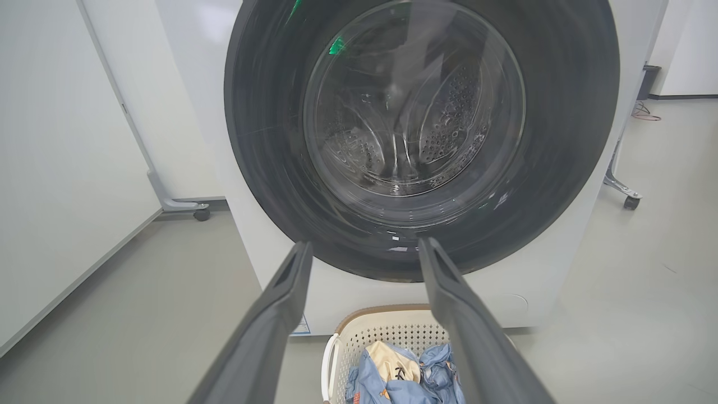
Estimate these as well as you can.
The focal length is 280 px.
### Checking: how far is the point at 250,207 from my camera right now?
16.0 inches

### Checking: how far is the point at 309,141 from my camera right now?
14.4 inches

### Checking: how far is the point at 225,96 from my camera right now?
12.3 inches

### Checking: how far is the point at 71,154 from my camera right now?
26.9 inches

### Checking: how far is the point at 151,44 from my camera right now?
29.2 inches

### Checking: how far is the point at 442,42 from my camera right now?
12.6 inches

